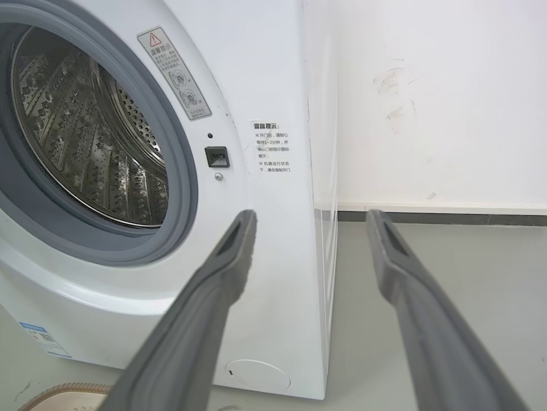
**Question:** Who's farther from the camera here, the spot at x=258, y=387 or the spot at x=237, y=262?
**Answer:** The spot at x=258, y=387.

**Question:** What's the depth of the spot at x=213, y=203 in this frame in centimeters? Round it.
**Answer:** 33 cm.

**Question:** For the log: distance between the spot at x=213, y=203 and the spot at x=258, y=387 in centimeters? Round it.
**Answer:** 38 cm.

**Question:** What distance is the spot at x=47, y=357 from the camera at in centimeters? Round it.
**Answer:** 68 cm.

